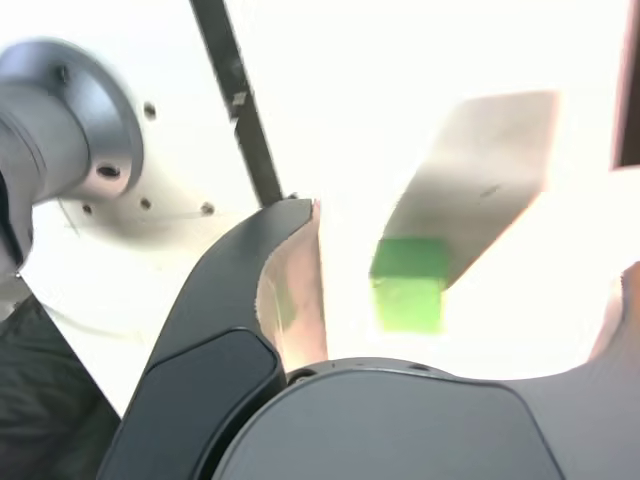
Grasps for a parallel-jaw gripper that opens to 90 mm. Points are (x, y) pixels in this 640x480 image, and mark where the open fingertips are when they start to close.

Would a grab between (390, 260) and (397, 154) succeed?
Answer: No

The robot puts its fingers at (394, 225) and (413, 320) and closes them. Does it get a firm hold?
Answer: Yes

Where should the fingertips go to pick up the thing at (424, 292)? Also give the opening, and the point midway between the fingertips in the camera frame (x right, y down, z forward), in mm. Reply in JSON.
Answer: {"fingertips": [[362, 277], [468, 274]], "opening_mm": 63, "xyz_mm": [58, 21, 235]}

